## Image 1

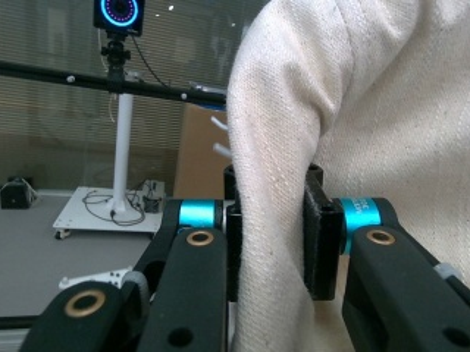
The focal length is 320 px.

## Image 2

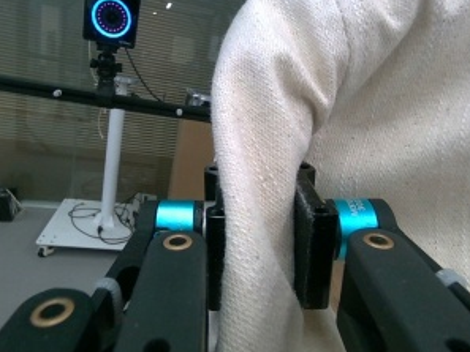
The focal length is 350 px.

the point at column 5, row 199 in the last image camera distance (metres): 2.18
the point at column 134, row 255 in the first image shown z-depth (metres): 1.86
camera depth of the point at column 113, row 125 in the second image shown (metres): 1.96
